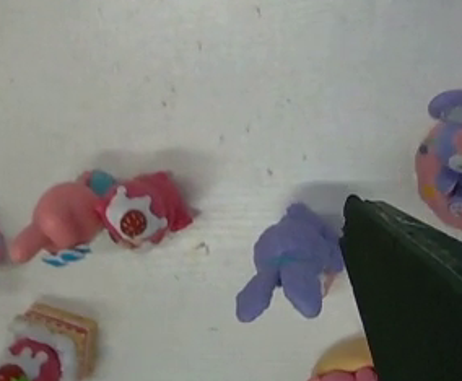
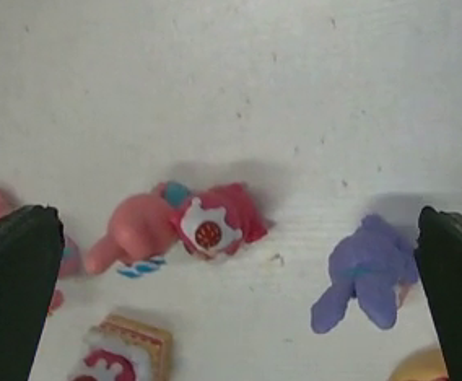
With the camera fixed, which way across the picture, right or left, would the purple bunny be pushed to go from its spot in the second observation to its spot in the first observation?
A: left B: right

A: left

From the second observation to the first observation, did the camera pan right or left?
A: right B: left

A: right

